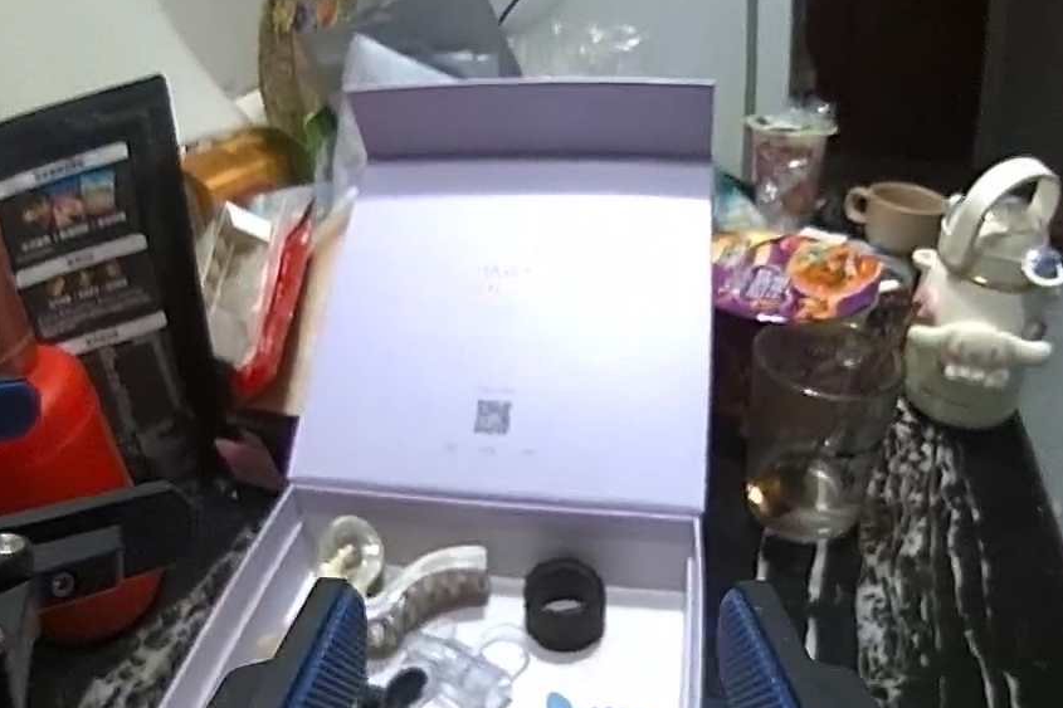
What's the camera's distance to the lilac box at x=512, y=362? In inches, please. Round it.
16

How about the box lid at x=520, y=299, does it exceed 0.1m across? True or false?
true

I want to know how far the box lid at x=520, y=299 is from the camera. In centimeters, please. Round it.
43

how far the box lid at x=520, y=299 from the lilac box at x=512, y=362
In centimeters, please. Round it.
4

